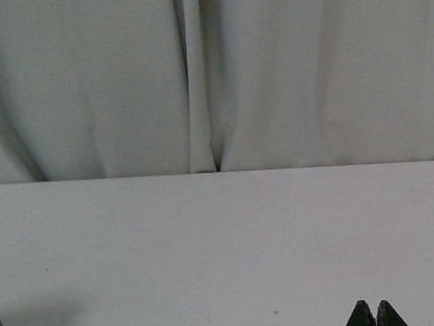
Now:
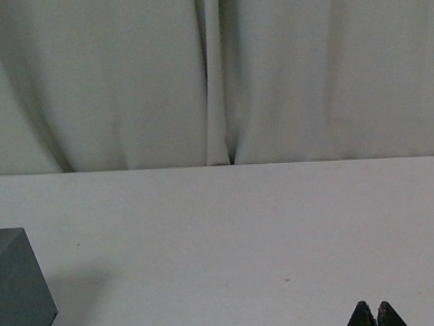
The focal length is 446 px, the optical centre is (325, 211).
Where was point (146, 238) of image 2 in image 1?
[122, 260]
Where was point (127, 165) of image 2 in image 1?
[105, 173]
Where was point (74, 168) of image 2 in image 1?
[46, 175]
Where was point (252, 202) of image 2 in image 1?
[239, 216]
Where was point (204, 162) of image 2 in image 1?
[188, 169]
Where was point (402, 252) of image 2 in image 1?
[401, 277]
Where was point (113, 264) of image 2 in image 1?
[84, 292]
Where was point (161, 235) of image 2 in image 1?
[138, 256]
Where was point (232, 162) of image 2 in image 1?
[218, 169]
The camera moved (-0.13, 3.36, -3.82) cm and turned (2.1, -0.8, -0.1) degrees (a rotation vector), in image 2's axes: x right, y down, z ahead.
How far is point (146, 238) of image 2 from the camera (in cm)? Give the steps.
Match in image 1: (122, 260)
Lens distortion: small
Corrected for the turn = (122, 260) rotated by (-2.1, 0.8, 0.1) degrees = (128, 276)
Parallax in y = 276 - 238 = 38 px
Pixels from centre = 276 - 211 = 65 px
Depth = (focal length × move down - pixels from centre × move ahead) / parallax = (446 × 3.36 - 65 × (-3.82)) / 38 = (1498.56 - (-248.3)) / 38 = 1746.86 / 38 = 46.0 cm
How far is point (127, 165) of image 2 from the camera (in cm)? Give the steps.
Match in image 1: (105, 173)
Lens distortion: small
Corrected for the turn = (105, 173) rotated by (-2.1, 0.8, 0.1) degrees = (113, 189)
Parallax in y = 189 - 165 = 24 px
Pixels from centre = 189 - 211 = -22 px
Depth = (focal length × move down - pixels from centre × move ahead) / parallax = (446 × 3.36 - (-22) × (-3.82)) / 24 = (1498.56 - 84.04) / 24 = 1414.52 / 24 = 58.9 cm
